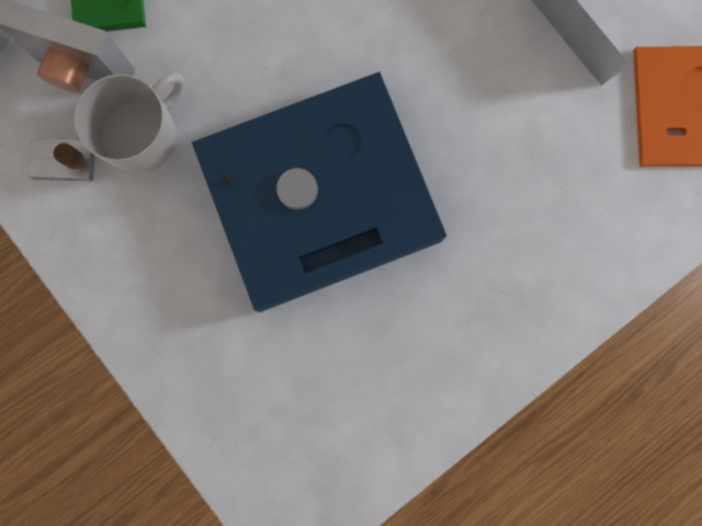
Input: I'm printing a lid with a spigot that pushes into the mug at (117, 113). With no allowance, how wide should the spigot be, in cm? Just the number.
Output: 7.8
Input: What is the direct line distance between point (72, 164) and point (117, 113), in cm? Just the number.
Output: 6.9
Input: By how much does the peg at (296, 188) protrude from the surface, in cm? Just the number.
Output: 1.0
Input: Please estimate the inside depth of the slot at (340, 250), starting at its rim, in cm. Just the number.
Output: 2.0
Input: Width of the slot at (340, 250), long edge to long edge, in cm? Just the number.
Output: 1.7
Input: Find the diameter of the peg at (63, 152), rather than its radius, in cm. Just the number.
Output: 2.0
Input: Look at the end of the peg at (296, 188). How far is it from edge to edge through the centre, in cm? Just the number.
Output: 3.7
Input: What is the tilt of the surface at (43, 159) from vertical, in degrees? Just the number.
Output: 90
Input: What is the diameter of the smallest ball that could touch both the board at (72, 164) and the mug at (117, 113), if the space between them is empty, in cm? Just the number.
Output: 0.7
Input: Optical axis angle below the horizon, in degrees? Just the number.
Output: 84
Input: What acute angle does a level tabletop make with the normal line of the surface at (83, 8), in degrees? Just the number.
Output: 90
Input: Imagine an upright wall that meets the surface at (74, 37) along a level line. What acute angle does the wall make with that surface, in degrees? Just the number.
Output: 90
